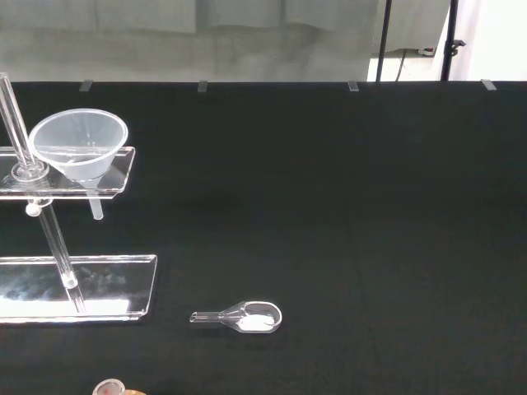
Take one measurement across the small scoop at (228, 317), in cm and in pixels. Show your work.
Actual span ≈ 10.8 cm
Edges: (190, 317), (282, 317)
Span in pixels = 282 - 190 = 92 px
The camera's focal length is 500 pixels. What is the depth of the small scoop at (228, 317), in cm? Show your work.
Distance = focal length * actual span / span in pixels = 500 * 10.8 / 92 = 58.7 cm
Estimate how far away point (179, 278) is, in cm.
64.0
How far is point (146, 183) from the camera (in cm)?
78.4
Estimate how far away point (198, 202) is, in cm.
75.2
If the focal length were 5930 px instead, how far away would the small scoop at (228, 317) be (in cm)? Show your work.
Distance = focal length * actual span / span in pixels = 5930 * 10.8 / 92 = 696.1 cm
